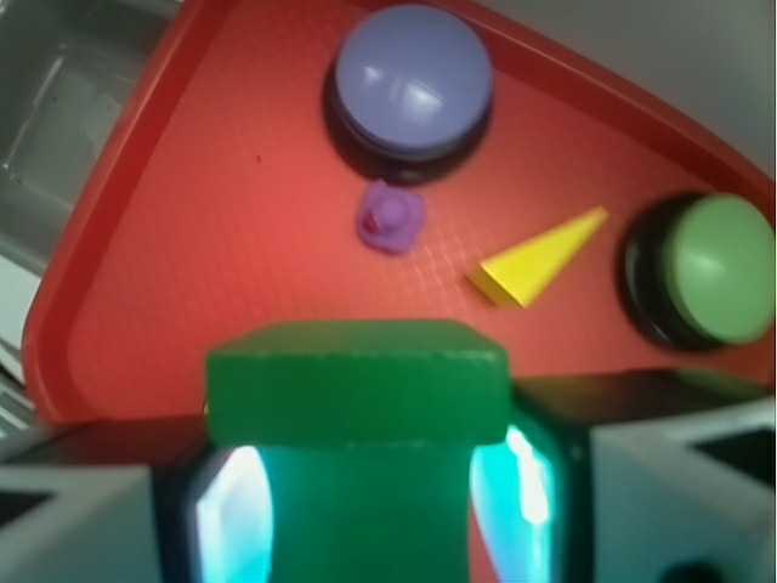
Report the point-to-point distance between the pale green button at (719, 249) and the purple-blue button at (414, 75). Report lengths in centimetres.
16.0
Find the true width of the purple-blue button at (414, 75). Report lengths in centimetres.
7.0
